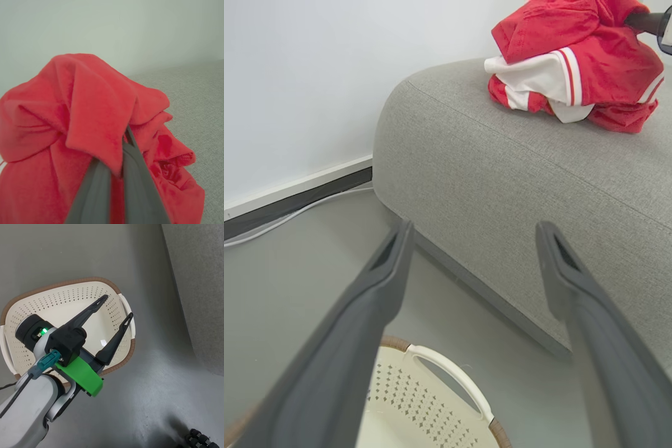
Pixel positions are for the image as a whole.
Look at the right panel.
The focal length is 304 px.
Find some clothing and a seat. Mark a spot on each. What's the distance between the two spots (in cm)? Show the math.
Clothing: pixel (589, 62), depth ≈ 31.9 cm
Seat: pixel (564, 187), depth ≈ 33.4 cm
Offset across the image ≈ 13.5 cm
Depth offset = 33.4 − 31.9 = 1.5 cm
Distance = √(offset across the image² + depth offset²) = √(13.5² + 1.5²) = 13.6 cm
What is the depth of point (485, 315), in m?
0.507
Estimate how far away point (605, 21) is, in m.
0.336
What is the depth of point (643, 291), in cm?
30.5
